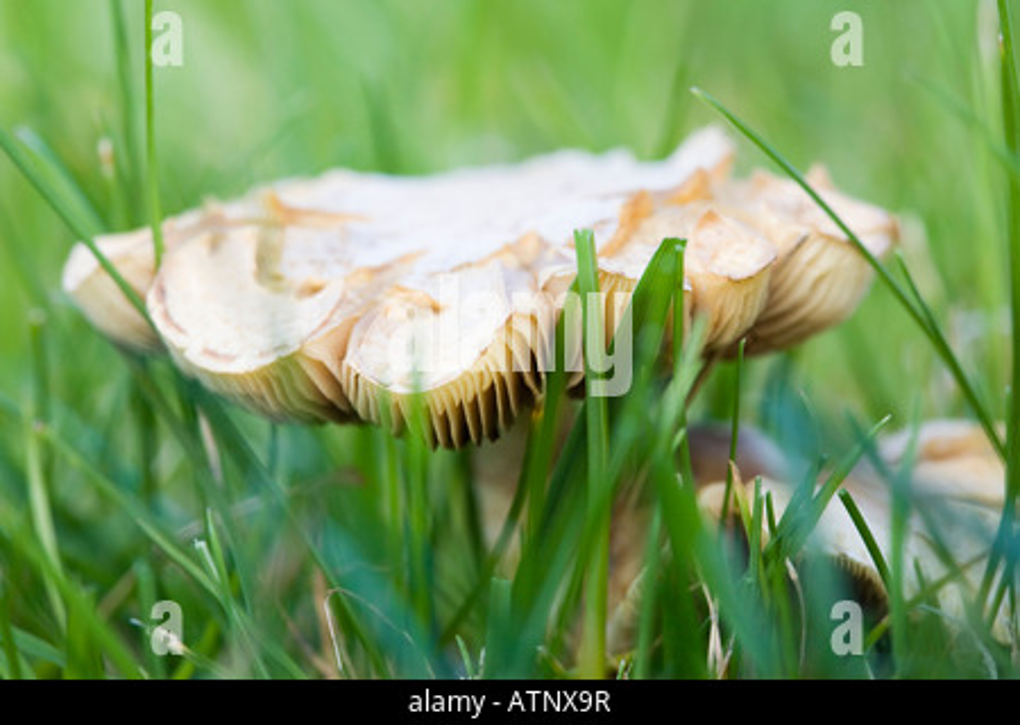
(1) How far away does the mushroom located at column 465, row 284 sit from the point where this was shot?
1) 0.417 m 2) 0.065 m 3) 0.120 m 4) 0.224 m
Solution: 3)
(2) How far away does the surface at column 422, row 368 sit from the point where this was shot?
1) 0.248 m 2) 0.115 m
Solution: 2)
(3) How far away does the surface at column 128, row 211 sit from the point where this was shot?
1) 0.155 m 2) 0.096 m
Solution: 1)
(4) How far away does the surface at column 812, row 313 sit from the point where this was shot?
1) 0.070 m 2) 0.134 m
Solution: 2)
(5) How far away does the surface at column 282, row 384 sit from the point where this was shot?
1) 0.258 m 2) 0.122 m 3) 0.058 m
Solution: 2)
